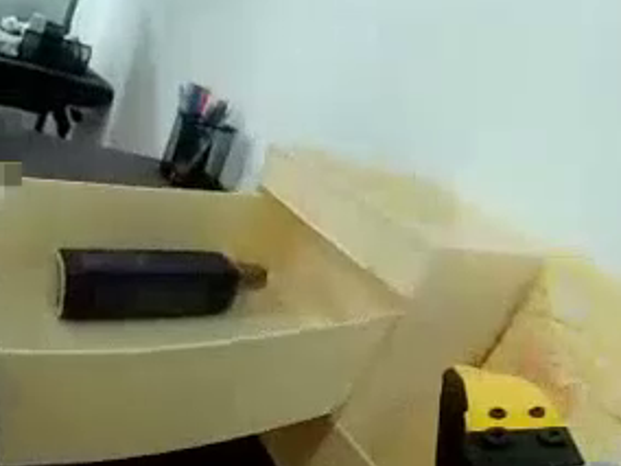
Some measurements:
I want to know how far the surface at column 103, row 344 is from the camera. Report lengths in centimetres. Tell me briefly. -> Depth: 18.6 cm.
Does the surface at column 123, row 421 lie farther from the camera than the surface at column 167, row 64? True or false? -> false
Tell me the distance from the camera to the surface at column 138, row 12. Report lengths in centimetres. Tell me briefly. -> It's 115.2 cm away.
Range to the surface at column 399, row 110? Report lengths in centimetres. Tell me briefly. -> Approximately 46.6 cm.
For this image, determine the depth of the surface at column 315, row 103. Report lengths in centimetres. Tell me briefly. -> It's about 56.6 cm away.
